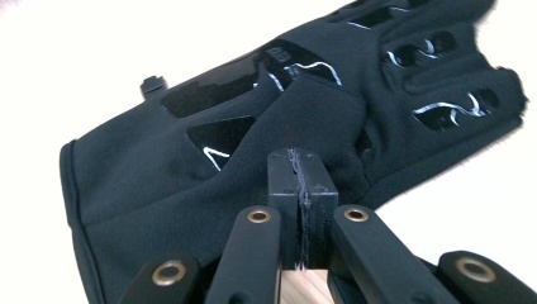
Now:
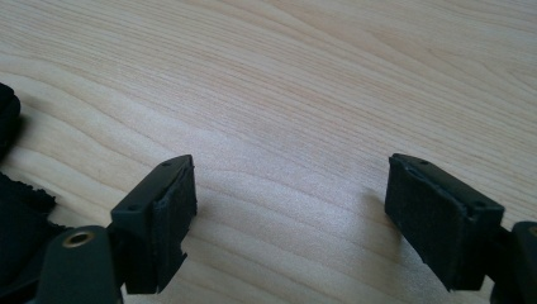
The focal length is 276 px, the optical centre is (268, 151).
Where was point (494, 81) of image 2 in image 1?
out of view
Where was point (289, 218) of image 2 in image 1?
out of view
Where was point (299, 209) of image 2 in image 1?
out of view
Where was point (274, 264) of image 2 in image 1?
out of view
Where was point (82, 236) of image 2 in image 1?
on the gripper
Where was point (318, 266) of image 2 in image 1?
out of view
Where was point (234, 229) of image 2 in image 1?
out of view
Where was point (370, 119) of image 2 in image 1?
out of view
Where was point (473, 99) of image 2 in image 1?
out of view
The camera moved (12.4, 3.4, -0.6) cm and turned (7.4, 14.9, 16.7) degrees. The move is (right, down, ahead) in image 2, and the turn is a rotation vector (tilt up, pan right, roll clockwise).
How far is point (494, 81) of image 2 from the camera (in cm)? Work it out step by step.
Same point in image 1: out of view, so can't triangulate
Depth ~ 13.9 cm
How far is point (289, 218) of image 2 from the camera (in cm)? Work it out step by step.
Same point in image 1: out of view, so can't triangulate
Depth ~ 10.4 cm
